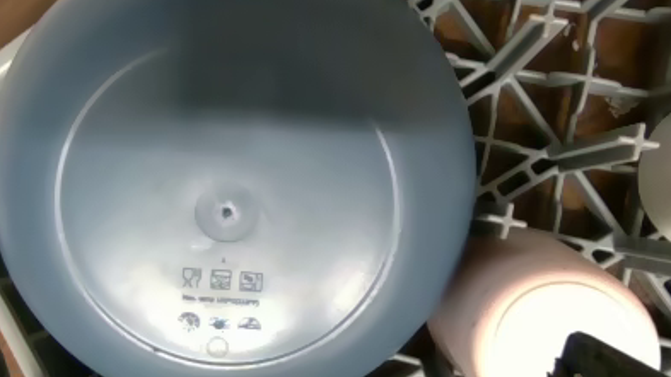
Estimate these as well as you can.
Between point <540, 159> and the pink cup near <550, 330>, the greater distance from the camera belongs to point <540, 159>.
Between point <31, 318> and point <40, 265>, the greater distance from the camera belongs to point <31, 318>.
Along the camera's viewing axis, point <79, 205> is 18 cm out.
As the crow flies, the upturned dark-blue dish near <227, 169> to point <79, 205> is 5 cm.
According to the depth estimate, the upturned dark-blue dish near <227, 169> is 18 cm from the camera.
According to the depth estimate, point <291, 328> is 20 cm from the camera.
